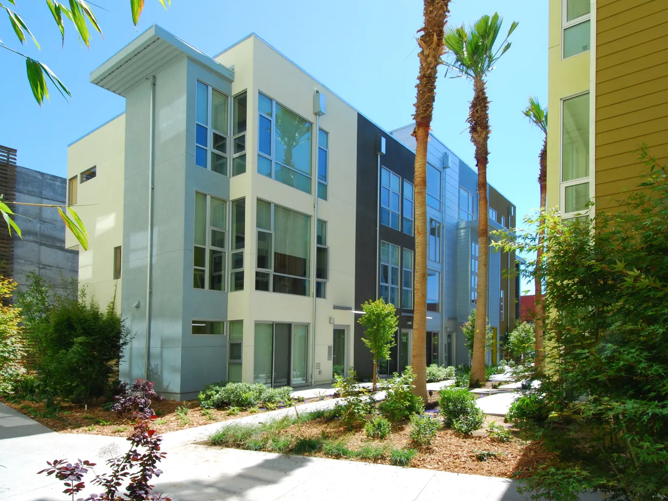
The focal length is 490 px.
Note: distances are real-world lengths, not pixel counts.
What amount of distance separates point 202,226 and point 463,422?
9247mm

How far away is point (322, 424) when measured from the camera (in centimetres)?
928

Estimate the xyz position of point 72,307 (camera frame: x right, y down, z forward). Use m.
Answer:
(-6.84, 1.49, 12.63)

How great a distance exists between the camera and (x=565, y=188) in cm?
859

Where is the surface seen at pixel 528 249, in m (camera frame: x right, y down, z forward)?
(2.13, -0.02, 5.38)

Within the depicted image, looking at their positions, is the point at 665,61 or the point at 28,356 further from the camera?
the point at 28,356

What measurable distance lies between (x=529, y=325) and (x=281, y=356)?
1232 centimetres

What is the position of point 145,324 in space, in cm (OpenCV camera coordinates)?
(-576, 225, 1473)

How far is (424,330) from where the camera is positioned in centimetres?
1128

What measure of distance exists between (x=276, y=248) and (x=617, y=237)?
11.7m

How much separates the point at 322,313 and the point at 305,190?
168 inches

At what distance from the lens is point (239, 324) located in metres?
14.3

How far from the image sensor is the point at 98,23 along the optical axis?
9.15ft

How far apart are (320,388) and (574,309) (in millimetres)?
11719

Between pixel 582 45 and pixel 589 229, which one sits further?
pixel 582 45

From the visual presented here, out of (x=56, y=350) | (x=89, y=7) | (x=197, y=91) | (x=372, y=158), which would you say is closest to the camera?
(x=89, y=7)

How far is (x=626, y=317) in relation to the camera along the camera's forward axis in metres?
4.12

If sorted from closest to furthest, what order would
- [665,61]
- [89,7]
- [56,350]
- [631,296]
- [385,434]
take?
[89,7] → [631,296] → [665,61] → [385,434] → [56,350]

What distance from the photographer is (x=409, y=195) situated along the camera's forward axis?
2318cm

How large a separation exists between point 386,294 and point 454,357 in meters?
8.80

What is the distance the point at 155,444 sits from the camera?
382 cm

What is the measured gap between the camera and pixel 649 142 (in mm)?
6406

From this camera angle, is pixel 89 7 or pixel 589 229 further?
pixel 589 229
